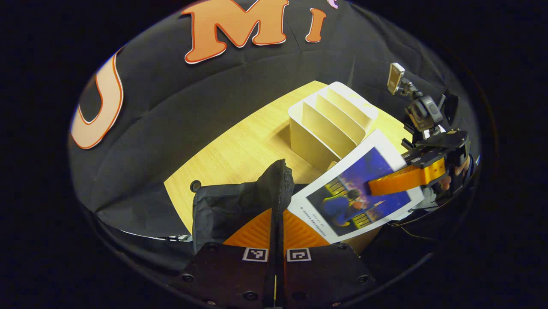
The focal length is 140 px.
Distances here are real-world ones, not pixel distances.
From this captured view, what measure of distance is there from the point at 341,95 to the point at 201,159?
0.654 metres

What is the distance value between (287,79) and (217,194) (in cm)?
64.5

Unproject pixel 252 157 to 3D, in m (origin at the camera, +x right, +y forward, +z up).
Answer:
(-0.076, 0.510, -0.002)

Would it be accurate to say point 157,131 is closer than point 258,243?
No

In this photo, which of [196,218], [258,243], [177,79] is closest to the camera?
[258,243]

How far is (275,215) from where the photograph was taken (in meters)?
0.120

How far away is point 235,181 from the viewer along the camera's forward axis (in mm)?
461

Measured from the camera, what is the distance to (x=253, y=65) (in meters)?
0.382

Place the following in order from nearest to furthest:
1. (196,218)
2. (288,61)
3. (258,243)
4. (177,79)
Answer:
(258,243) < (177,79) < (196,218) < (288,61)

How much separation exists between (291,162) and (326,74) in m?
0.779

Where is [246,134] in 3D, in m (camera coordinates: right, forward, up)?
(-0.115, 0.572, 0.108)

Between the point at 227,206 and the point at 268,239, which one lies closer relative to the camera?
the point at 268,239

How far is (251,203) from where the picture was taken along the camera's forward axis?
0.355m

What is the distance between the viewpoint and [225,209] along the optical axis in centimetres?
34.4

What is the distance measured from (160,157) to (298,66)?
2.486ft

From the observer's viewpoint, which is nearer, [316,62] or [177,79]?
[177,79]

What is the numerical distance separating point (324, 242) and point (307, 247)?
14 millimetres

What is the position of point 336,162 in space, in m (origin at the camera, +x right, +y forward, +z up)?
(0.173, 0.346, -0.016)

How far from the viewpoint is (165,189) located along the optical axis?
478 mm

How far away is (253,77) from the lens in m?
0.432

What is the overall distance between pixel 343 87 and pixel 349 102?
0.112 metres

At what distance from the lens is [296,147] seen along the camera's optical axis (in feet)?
1.578

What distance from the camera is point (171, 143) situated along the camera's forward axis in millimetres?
396
